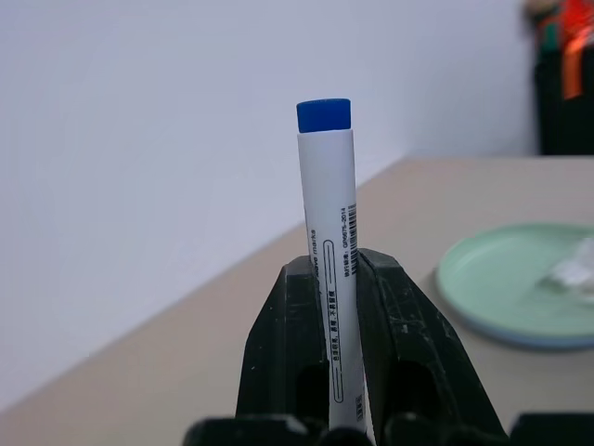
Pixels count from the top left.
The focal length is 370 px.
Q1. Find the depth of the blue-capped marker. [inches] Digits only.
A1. 3.3

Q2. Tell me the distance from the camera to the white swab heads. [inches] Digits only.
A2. white swab heads not visible

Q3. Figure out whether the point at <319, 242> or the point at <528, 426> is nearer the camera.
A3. point at <528, 426>

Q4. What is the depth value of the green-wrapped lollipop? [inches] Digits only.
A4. can't see any green-wrapped lollipop

